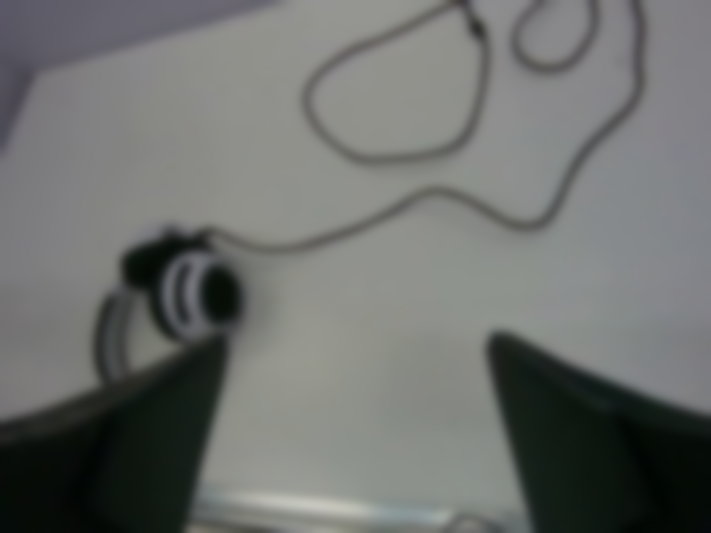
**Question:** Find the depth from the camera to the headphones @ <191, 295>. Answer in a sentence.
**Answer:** It's roughly 422 millimetres from the lens.

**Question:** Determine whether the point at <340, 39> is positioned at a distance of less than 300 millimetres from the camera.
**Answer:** No

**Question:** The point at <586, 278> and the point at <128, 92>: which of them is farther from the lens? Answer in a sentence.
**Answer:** The point at <128, 92> is further.

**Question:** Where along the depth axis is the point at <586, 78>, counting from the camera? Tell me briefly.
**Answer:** Roughly 473 millimetres.

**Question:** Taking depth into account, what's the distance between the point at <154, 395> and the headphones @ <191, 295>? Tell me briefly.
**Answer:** Straight line: 346 millimetres.

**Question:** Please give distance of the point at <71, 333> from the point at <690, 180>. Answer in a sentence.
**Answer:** I'd say 731 millimetres.

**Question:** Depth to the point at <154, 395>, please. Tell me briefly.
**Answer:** Approximately 97 millimetres.

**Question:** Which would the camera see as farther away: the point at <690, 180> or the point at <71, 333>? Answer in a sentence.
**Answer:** The point at <71, 333> is the farther one.

